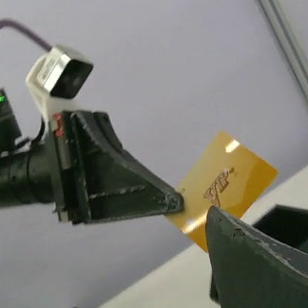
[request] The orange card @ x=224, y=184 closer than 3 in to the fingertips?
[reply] no
